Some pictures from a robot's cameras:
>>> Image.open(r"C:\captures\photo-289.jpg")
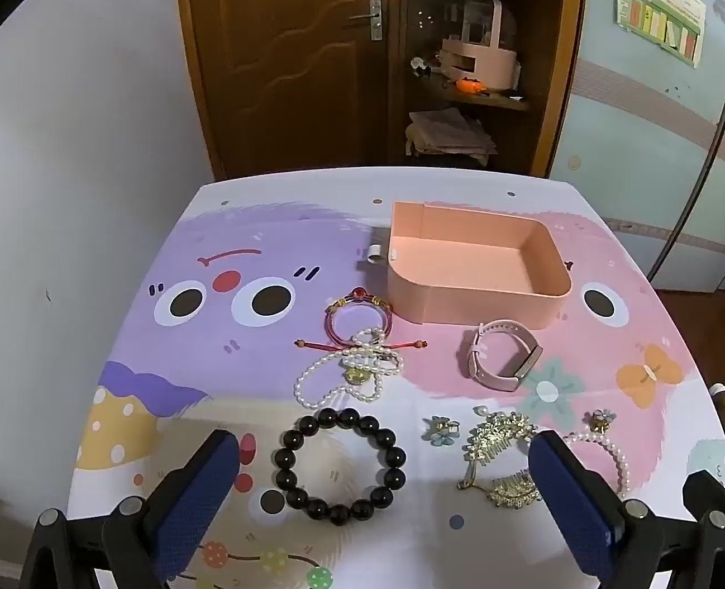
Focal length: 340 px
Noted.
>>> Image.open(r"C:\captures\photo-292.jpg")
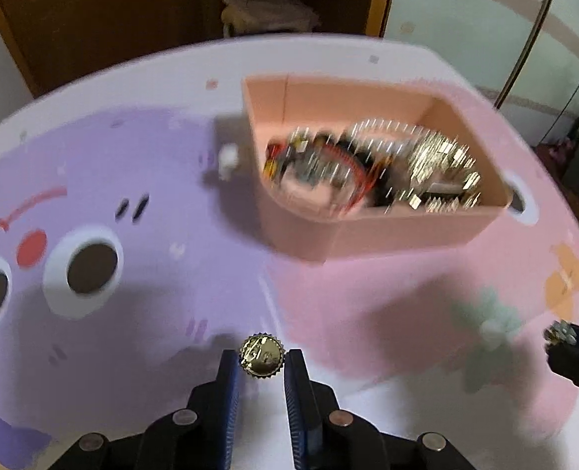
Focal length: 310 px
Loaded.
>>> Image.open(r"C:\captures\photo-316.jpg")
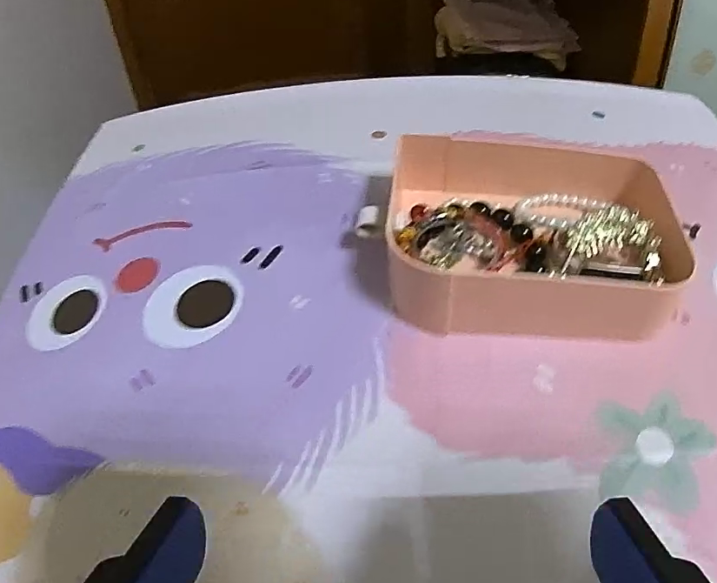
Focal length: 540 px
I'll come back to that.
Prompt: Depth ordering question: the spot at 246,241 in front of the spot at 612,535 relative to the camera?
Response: nope

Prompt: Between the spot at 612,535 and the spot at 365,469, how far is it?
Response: roughly 163 mm

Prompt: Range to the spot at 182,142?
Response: roughly 470 mm

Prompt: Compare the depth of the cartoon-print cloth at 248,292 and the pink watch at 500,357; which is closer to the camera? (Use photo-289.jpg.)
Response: the pink watch

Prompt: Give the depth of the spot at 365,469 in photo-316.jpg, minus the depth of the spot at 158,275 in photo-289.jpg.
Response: -134 mm

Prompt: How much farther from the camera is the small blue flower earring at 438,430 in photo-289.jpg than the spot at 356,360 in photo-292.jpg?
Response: 78 mm

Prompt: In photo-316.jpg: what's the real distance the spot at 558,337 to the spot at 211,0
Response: roughly 1474 mm

